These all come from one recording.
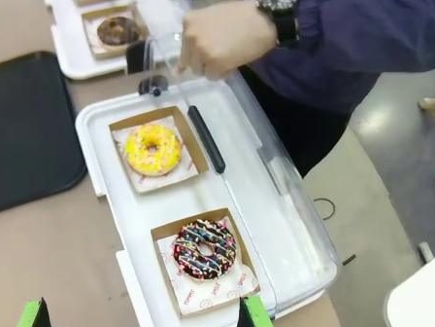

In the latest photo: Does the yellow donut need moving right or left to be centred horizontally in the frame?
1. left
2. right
2

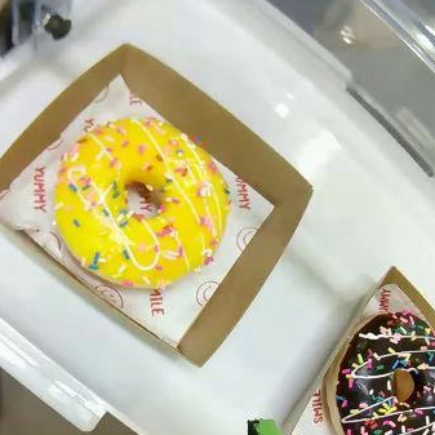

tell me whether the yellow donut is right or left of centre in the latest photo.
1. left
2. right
1

